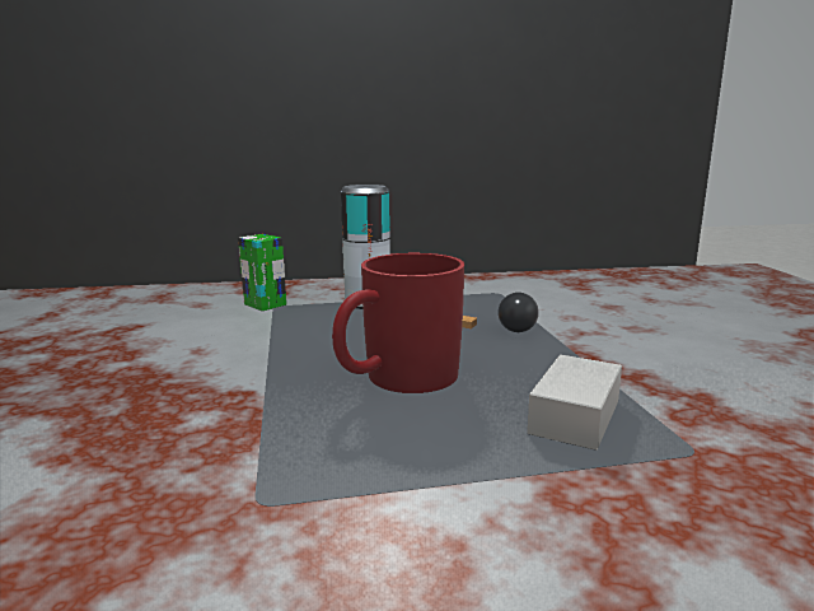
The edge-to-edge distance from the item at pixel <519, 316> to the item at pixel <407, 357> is 89 millimeters.
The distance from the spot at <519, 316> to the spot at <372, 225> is 187 millimeters.
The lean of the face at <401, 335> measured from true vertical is 2°.
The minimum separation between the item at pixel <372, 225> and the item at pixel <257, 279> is 67 millimeters.
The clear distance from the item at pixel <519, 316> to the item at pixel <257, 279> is 248 millimeters.
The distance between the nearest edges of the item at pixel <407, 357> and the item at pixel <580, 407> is 75 millimeters.
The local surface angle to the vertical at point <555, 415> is 0°.
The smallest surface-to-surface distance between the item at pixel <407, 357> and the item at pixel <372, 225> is 142 millimeters.
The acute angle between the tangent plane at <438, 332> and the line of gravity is 2°.
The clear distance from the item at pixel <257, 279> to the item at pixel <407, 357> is 203 millimeters.
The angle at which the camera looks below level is 17°.
